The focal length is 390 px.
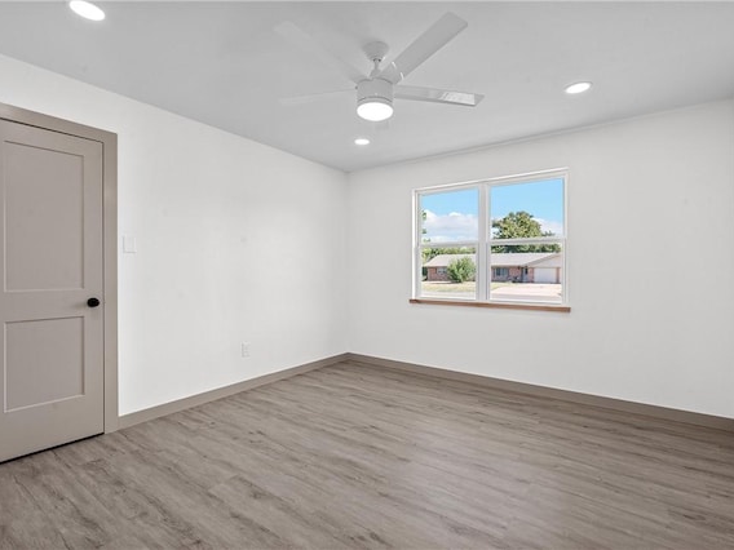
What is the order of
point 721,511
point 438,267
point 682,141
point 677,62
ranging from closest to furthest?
point 721,511 → point 677,62 → point 682,141 → point 438,267

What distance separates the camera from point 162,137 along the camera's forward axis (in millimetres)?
3333

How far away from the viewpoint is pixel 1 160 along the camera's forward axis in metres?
2.48

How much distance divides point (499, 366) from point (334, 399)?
1815mm

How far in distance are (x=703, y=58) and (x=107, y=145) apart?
13.8 ft

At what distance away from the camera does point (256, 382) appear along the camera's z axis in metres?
4.16

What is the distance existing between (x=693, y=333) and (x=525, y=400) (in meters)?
1.48

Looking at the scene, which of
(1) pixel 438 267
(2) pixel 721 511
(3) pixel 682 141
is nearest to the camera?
(2) pixel 721 511

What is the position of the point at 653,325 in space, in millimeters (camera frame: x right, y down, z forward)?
(2493, 445, 3387)

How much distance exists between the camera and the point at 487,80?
278cm

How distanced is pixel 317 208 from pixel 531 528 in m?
4.02

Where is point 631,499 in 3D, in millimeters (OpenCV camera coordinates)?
(1452, 1232, 2135)

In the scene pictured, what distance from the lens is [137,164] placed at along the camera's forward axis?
3.17 m

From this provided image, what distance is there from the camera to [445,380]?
14.7 feet

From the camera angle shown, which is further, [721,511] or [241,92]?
[241,92]

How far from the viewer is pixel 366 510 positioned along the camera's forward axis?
2.03m

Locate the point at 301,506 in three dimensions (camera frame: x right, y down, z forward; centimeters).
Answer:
(-35, 124, 206)

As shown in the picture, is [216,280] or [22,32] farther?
[216,280]

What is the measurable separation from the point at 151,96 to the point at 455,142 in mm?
2862

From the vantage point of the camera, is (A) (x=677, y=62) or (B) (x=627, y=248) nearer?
(A) (x=677, y=62)

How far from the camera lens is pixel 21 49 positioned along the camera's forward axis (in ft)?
7.90

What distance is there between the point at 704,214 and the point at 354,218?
3697mm

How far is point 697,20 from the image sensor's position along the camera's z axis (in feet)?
6.89
